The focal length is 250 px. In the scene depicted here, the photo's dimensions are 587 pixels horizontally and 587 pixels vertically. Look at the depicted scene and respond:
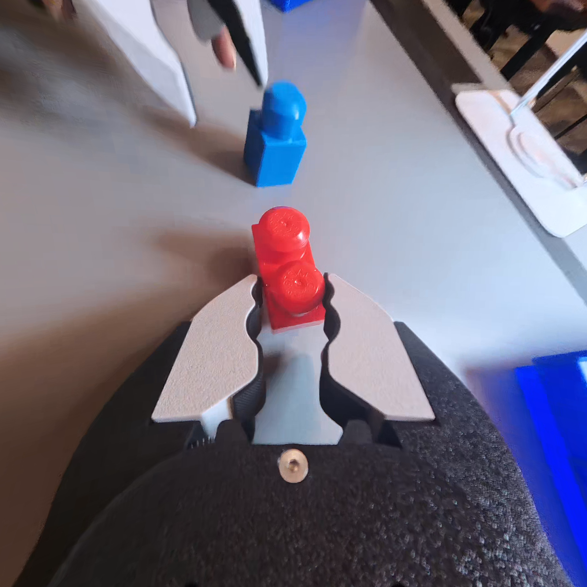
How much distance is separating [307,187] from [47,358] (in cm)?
19.7

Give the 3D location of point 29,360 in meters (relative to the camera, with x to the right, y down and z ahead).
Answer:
(-0.127, 0.032, 0.118)

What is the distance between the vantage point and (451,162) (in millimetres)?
279

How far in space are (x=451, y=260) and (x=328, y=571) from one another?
0.809 feet

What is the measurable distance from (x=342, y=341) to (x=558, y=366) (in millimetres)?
180

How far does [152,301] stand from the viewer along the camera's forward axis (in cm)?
14.2

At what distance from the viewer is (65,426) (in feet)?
0.375

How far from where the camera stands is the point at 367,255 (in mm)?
200

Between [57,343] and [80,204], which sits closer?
[57,343]

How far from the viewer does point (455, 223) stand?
0.246 metres

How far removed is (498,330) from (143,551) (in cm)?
26.9

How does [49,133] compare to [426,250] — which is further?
[426,250]

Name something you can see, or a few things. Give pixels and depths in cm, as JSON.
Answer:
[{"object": "two-stud red plastic block", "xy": [287, 270], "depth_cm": 11.6}]

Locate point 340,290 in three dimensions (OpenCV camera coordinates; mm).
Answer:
(21, -1, 112)

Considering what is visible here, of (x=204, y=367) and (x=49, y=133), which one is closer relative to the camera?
(x=204, y=367)

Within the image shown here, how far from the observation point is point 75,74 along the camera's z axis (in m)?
0.174

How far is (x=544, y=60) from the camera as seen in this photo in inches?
107.65

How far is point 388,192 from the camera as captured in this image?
0.760 feet
